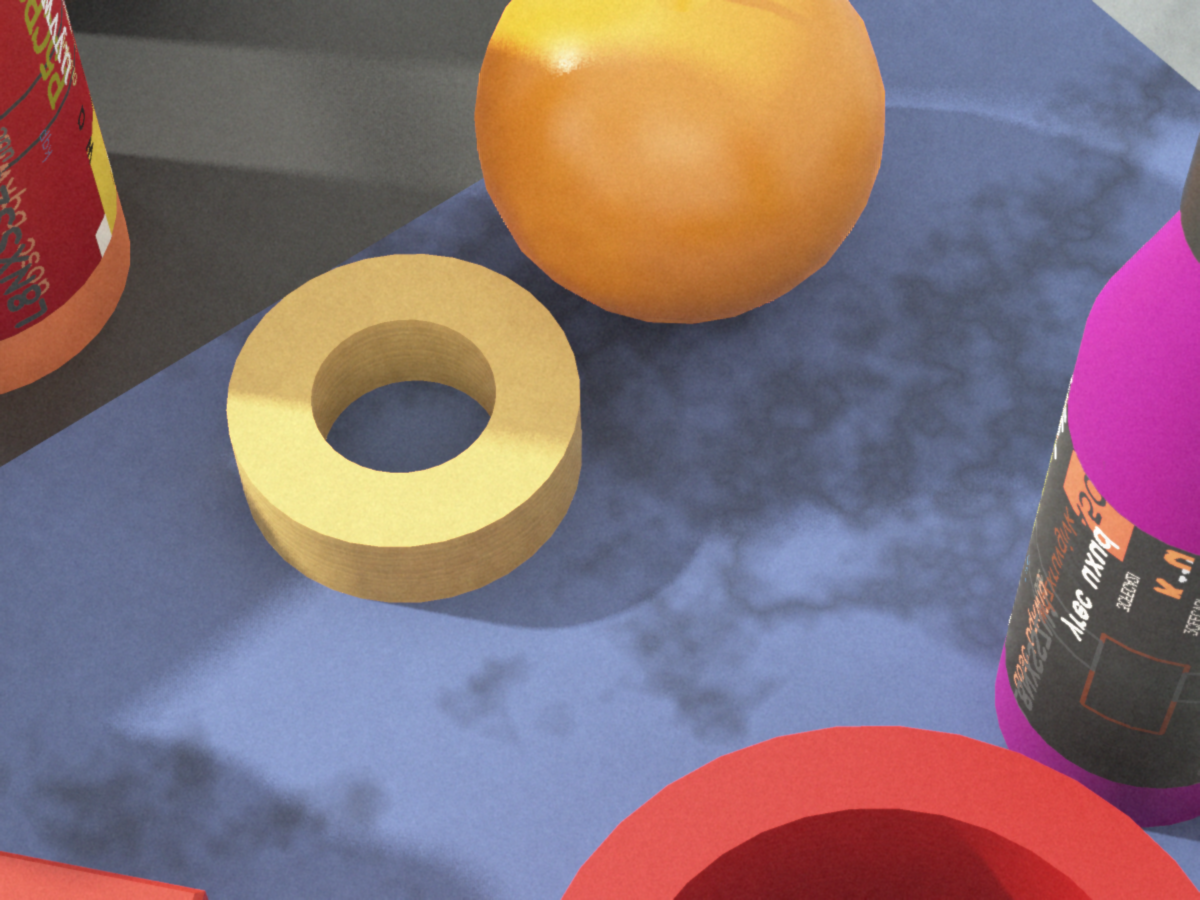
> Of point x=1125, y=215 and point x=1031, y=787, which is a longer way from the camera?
Point x=1125, y=215
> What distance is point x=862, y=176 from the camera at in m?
0.430 m
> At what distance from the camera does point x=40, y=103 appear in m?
0.413 m
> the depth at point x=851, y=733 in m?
0.363 m
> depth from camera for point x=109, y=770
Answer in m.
0.414 m
